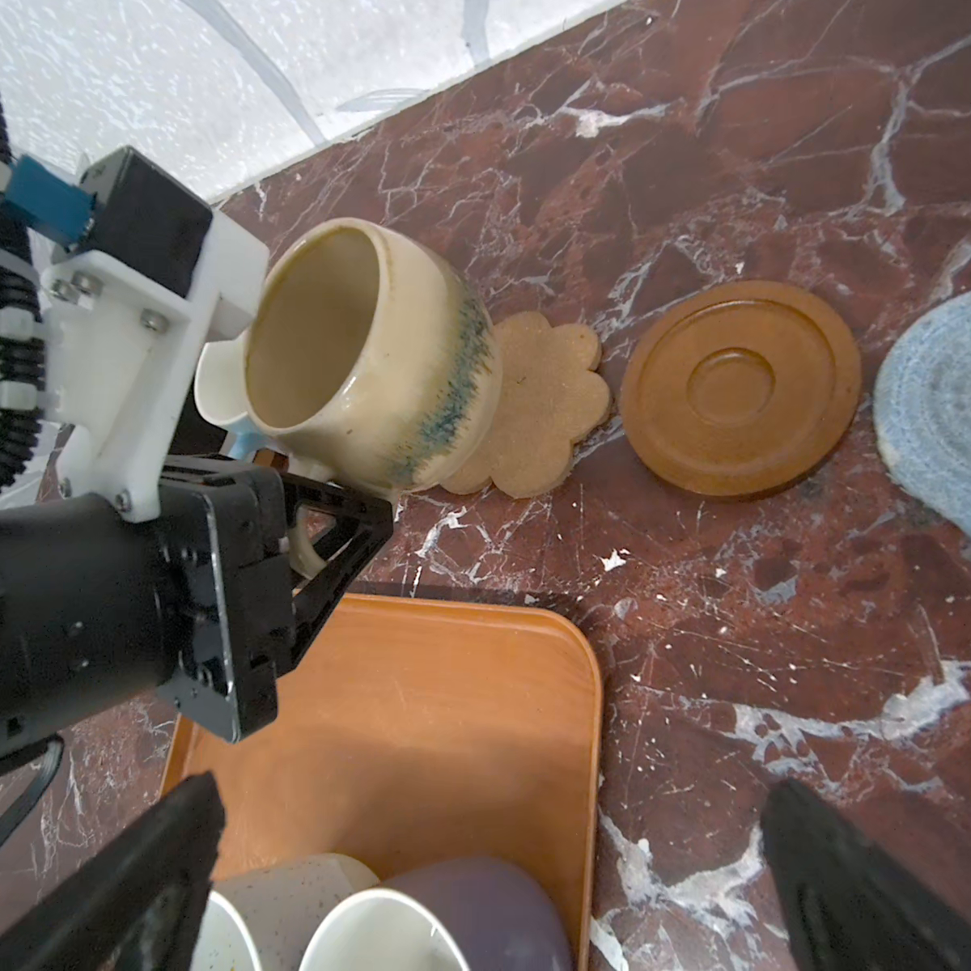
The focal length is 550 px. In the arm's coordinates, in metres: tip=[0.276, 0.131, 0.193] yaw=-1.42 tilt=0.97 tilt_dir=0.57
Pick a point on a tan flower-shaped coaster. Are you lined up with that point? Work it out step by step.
Tan flower-shaped coaster: pixel (554, 402)
Where the gripper would land if lowered straight down: (687, 756)
Error right in the image ≈ -0.049 m
Error up in the image ≈ 0.177 m
Image right, in the arm's axes = (cos(yaw), sin(yaw)) = (cos(-1.42), sin(-1.42)) = (0.150, -0.989)
Image up, in the arm's axes = (-sin(yaw), cos(yaw)) = (0.989, 0.150)
Move = error right × image right + error up × image up = -0.049 × (0.150, -0.989) + 0.177 × (0.989, 0.150) = (0.168, 0.075) m
Target = tip + move = (0.276, 0.131) + (0.168, 0.075) = (0.444, 0.206) m
Distance to move = √(0.168² + 0.075²) = 0.184 m
Lined up (within 0.02 m)? 0.184 ≥ 0.02, so no
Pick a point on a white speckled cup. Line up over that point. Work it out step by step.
White speckled cup: pixel (269, 908)
Where the gripper would land if lowered straight down: (687, 756)
Error right in the image ≈ -0.156 m
Error up in the image ≈ -0.053 m
Image right, in the arm's axes = (cos(yaw), sin(yaw)) = (cos(-1.42), sin(-1.42)) = (0.150, -0.989)
Image up, in the arm's axes = (-sin(yaw), cos(yaw)) = (0.989, 0.150)
Move = error right × image right + error up × image up = -0.156 × (0.150, -0.989) + (-0.053) × (0.989, 0.150) = (-0.076, 0.146) m
Target = tip + move = (0.276, 0.131) + (-0.076, 0.146) = (0.200, 0.277) m
Distance to move = √((-0.076)² + 0.146²) = 0.165 m
Lined up already (within 0.02 m)? 0.165 ≥ 0.02, so no
